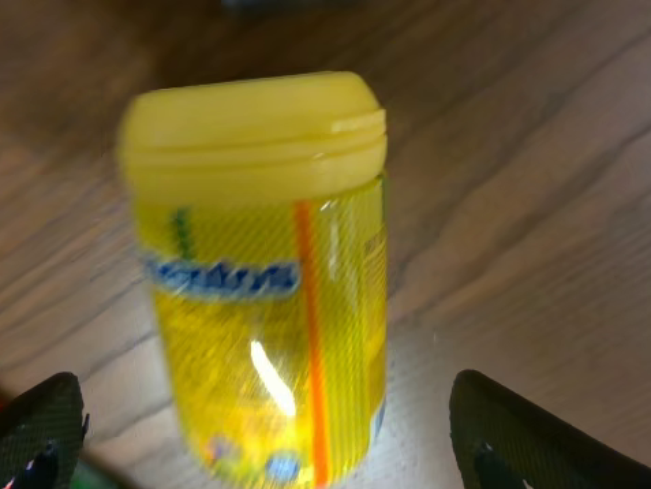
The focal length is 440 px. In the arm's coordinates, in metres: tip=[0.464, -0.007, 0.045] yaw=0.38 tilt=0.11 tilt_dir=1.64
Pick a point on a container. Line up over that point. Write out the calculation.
Container: pixel (251, 156)
Going straight down, the gripper lands at: (259, 406)
Offset right in the picture: about -0.001 m
Offset up in the picture: about 0.053 m
Picture right, in the arm's axes = (cos(yaw), sin(yaw)) = (cos(0.38), sin(0.38)) = (0.929, 0.371)
Picture up, in the arm's axes = (-sin(yaw), cos(yaw)) = (-0.371, 0.929)
Move = offset right * picture right + offset up * picture up = -0.001 * (0.929, 0.371) + 0.053 * (-0.371, 0.929) = (-0.021, 0.049) m
New position = tip + move = (0.464, -0.007) + (-0.021, 0.049) = (0.443, 0.042) m
Distance to move = sqrt((-0.021)^2 + 0.049^2) = 0.053 m
Lined up to begin with (within 0.02 m)? 0.053 >= 0.02, so no
